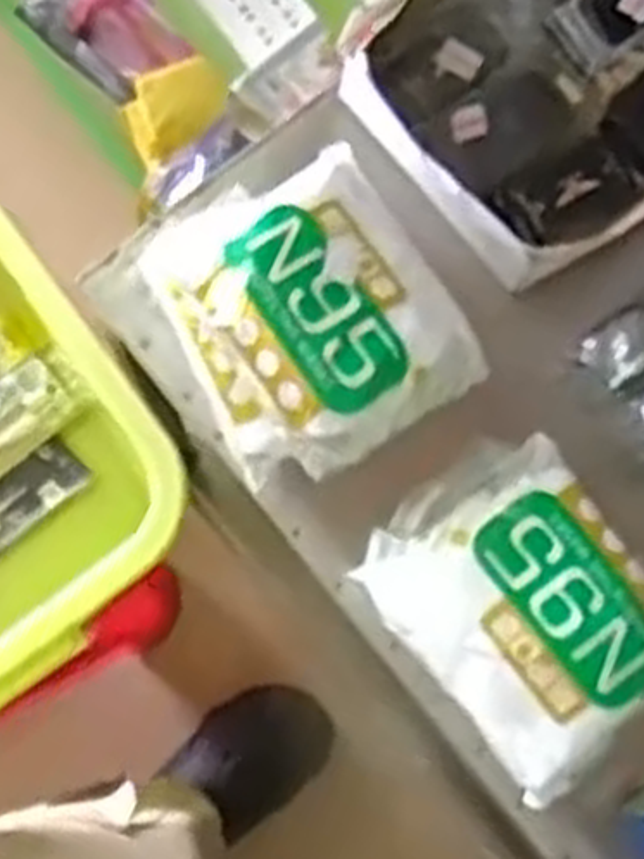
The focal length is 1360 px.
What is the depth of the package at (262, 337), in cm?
70.5
